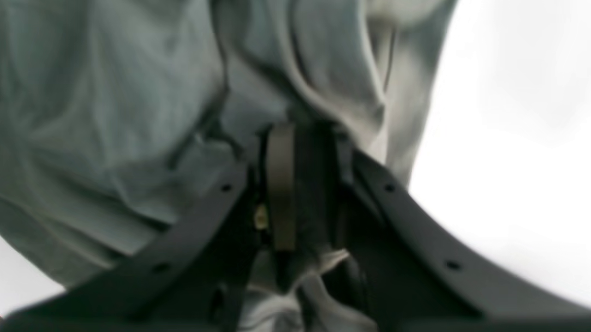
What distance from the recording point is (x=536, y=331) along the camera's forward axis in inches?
1.47

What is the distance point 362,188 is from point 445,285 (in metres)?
0.037

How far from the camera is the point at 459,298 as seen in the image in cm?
4.9

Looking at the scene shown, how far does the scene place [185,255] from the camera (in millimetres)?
61

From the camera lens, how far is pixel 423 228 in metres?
0.067

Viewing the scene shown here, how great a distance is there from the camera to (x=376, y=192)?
80mm

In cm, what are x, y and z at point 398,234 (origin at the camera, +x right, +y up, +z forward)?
(2.3, -1.5, 6.6)

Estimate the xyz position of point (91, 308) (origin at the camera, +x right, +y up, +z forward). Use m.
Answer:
(-0.032, -0.023, 0.049)

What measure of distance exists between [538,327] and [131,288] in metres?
0.062

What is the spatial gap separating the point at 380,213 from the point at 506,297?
0.103ft

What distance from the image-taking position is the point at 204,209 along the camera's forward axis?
0.254ft

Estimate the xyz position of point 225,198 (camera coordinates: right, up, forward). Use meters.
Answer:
(-0.019, -0.009, 0.081)

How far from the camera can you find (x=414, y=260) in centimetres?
6.0

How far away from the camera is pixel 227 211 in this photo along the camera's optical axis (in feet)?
0.248

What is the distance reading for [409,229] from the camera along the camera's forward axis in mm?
66
